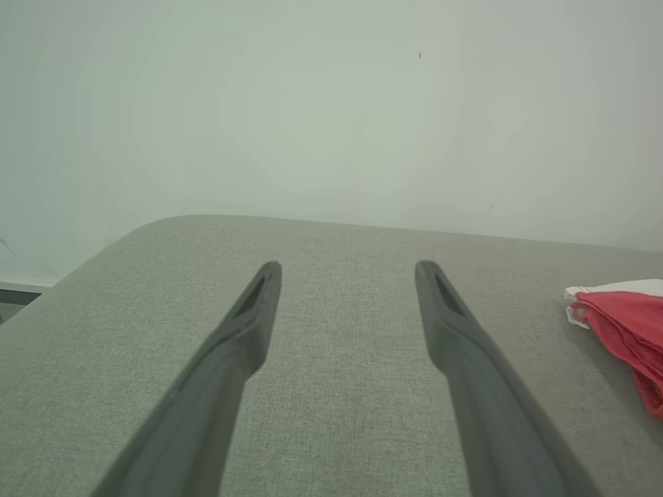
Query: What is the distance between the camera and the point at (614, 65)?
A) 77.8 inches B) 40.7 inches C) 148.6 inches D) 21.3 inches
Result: D) 21.3 inches
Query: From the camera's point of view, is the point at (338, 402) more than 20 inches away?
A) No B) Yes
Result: A) No
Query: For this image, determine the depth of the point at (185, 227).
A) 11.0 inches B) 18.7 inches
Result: B) 18.7 inches
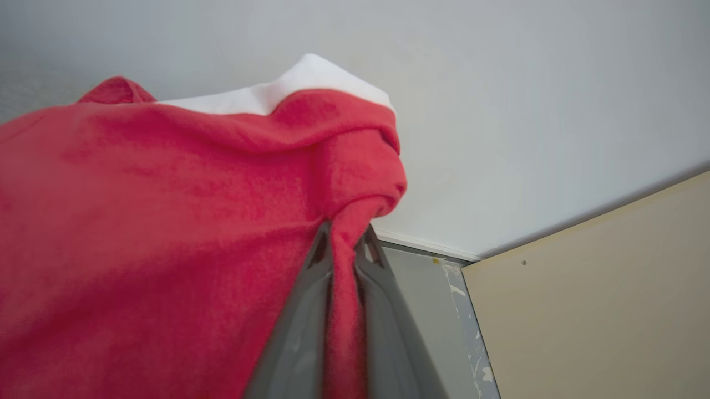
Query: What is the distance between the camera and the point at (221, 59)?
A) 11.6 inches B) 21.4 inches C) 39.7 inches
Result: A) 11.6 inches
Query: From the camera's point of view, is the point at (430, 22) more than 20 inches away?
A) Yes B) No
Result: B) No
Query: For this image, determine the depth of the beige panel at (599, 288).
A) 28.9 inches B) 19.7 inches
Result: B) 19.7 inches
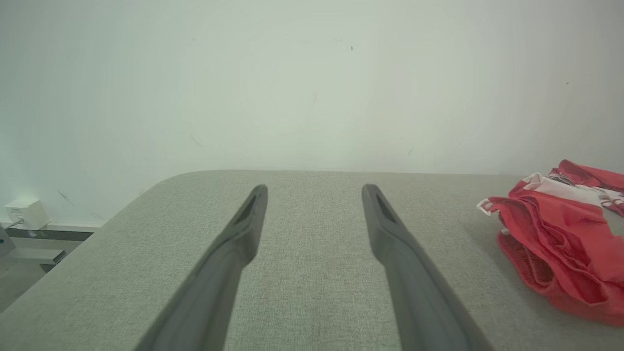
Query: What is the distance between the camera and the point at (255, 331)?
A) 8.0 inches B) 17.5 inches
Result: A) 8.0 inches
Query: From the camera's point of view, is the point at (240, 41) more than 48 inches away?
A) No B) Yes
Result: A) No
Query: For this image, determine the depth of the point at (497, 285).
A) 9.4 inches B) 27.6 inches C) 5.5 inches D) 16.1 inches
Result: A) 9.4 inches
